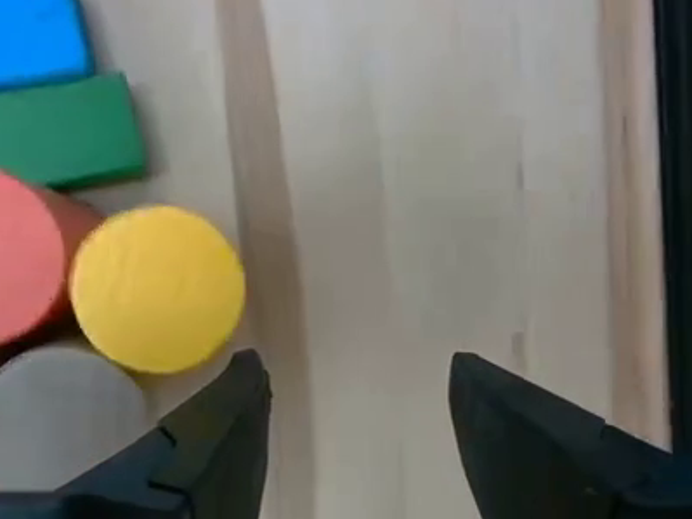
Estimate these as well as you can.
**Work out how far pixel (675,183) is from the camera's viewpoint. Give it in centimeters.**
Somewhere near 20.1 centimeters.

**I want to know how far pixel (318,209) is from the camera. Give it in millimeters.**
About 165 millimeters.

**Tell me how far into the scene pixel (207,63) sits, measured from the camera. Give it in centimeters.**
That's 15.4 centimeters.

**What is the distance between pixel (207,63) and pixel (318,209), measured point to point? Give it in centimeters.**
Best guess: 5.0 centimeters.

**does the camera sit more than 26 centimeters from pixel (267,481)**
No

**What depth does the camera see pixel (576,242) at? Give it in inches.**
7.5 inches.

